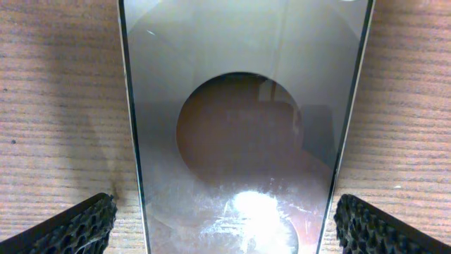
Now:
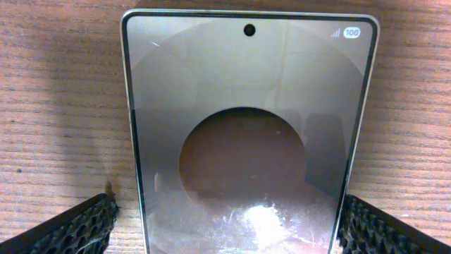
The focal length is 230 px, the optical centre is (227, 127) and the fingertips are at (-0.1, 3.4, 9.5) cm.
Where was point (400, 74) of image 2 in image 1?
[396, 43]
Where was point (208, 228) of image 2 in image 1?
[205, 198]
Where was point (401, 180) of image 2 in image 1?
[394, 151]
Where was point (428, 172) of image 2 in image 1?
[420, 143]
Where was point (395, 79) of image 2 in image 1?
[391, 48]
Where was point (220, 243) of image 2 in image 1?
[218, 212]
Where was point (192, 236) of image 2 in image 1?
[189, 205]
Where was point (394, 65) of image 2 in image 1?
[390, 33]
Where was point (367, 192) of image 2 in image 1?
[361, 163]
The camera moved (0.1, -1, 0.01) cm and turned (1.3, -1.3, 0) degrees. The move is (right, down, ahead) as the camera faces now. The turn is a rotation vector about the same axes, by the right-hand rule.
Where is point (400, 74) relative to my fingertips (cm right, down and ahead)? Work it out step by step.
Match in image 1: (396, 43)
Lens distortion: small
Corrected for the turn = (396, 43) rotated by (-1.3, 1.3, 0) degrees = (403, 47)
Shift in y = 47 - 74 = -27 px
Pixels from centre = 47 - 127 = -80 px
Depth = (focal length * move down - pixels from centre * move ahead) / shift = (230 * (-1) - (-80) * 0.01) / (-27) = (-230 - (-0.8)) / (-27) = -229.2 / (-27) = 8.5 cm
Right of the camera = (x - centre x) * depth / focal length = (400 - 227) * 8.5 / 230 = 6.4 cm
Down from the camera = (y - centre y) * depth / focal length = (74 - 127) * 8.5 / 230 = -2.0 cm
From the fingertips = (right, down, depth) - fingertips = (6.4, -2.0, 8.5) - (-0.1, 3.4, 9.5) = (6.5, -5.4, -1.0) cm
Would the fingertips close on that exact spot? no
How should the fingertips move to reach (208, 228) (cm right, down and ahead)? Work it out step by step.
Match in image 1: (205, 198)
Lens distortion: small
Corrected for the turn = (205, 198) rotated by (-1.3, 1.3, 0) degrees = (210, 204)
Shift in y = 204 - 228 = -24 px
Pixels from centre = 204 - 127 = 77 px
Depth = (focal length * move down - pixels from centre * move ahead) / shift = (230 * (-1) - 77 * 0.01) / (-24) = (-230 - 0.77) / (-24) = -230.77 / (-24) = 9.6 cm
Right of the camera = (x - centre x) * depth / focal length = (208 - 227) * 9.6 / 230 = -0.8 cm
Down from the camera = (y - centre y) * depth / focal length = (228 - 127) * 9.6 / 230 = 4.2 cm
From the fingertips = (right, down, depth) - fingertips = (-0.8, 4.2, 9.6) - (-0.1, 3.4, 9.5) = (-0.7, 0.8, 0.1) cm
Would the fingertips close on that exact spot? yes
